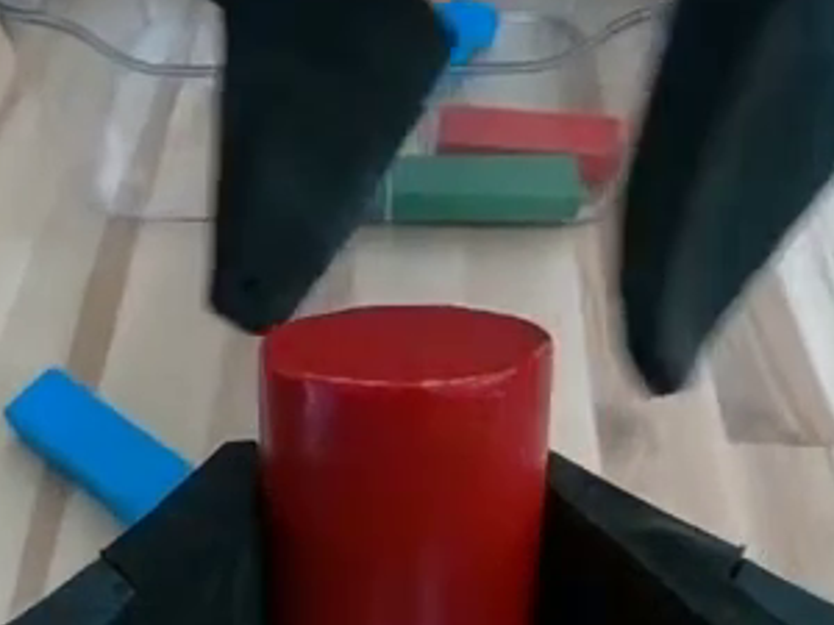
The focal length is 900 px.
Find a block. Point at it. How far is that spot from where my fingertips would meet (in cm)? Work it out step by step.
Where the fingertips would meet: at (401, 481), depth ≈ 10.9 cm
Block: at (112, 459), depth ≈ 29.4 cm
Forward = object depth - fingertip depth = 29.4 - 10.9 = 18.5 cm
Right of the fingertips ≈ -7.6 cm
Down from the fingertips ≈ 2.4 cm
Straight-line distance = √(forward² + right² + down²) = √(18.5² + (-7.6)² + 2.4²) = 20.1 cm
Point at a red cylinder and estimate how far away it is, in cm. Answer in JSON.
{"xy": [401, 384], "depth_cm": 7.7}
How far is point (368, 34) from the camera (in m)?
0.139
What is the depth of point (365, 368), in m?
0.081
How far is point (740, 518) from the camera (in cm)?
28.6
